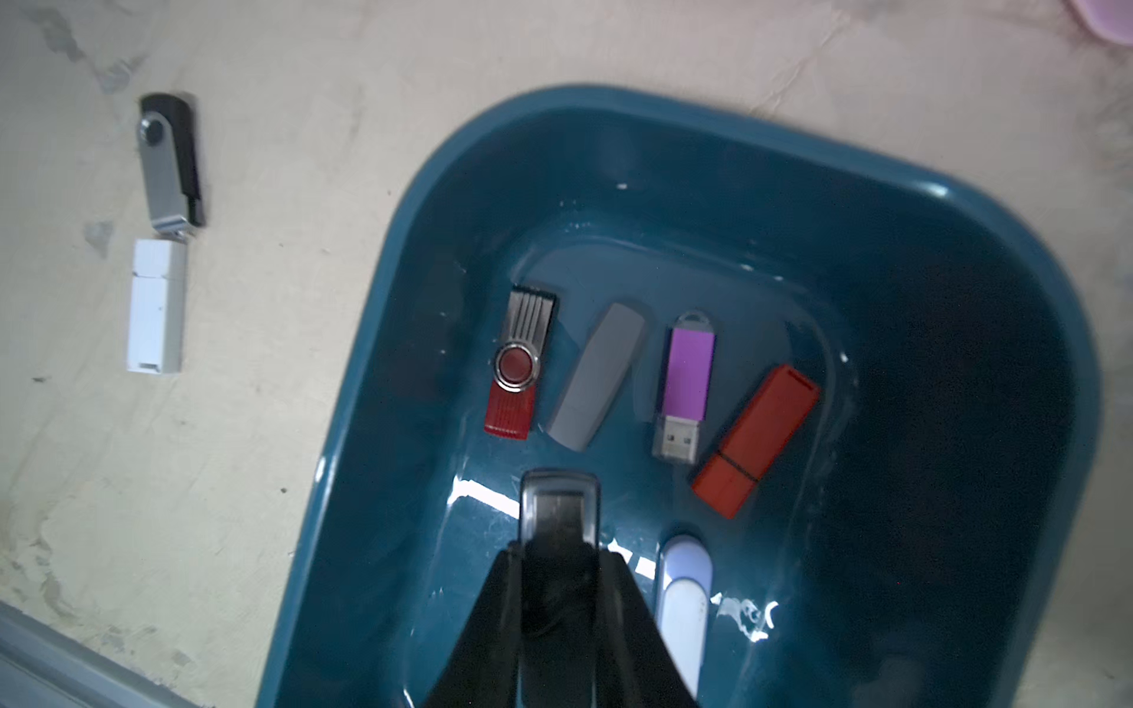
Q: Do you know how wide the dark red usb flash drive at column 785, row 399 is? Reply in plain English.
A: The dark red usb flash drive at column 785, row 399 measures 0.8 inches across.
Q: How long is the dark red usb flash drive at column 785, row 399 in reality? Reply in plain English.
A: Measured end to end, the dark red usb flash drive at column 785, row 399 is approximately 2.2 inches.
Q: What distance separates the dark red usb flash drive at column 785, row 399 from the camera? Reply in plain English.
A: The camera depth at the dark red usb flash drive at column 785, row 399 is 5.8 inches.
